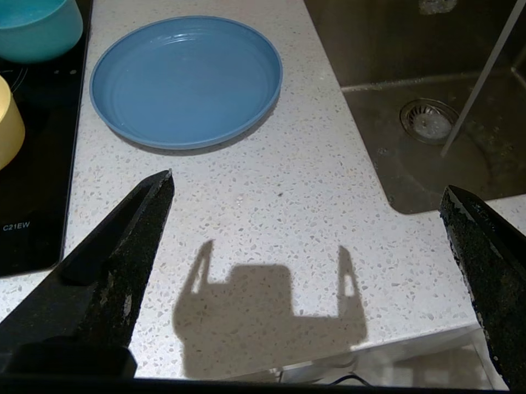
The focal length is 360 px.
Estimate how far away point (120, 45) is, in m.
0.407
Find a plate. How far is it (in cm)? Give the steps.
Location: (186, 81)
Edges: (90, 82), (281, 82)
Span in the image = 281 − 90 = 191 px
True span ≈ 19.7 cm
Depth = focal length × true span ÷ span in the image = 360 × 19.7 ÷ 191 = 37.1 cm
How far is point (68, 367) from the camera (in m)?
0.060
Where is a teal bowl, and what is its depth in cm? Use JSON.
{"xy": [28, 30], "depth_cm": 36.8}
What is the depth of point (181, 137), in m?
0.360
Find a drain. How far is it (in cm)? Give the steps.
Location: (427, 116)
Edges: (403, 107), (450, 131)
Span in the image = √((450 − 403)² + (131 − 107)²) = 53 px
True span ≈ 10.2 cm
Depth = focal length × true span ÷ span in the image = 360 × 10.2 ÷ 53 = 69.3 cm
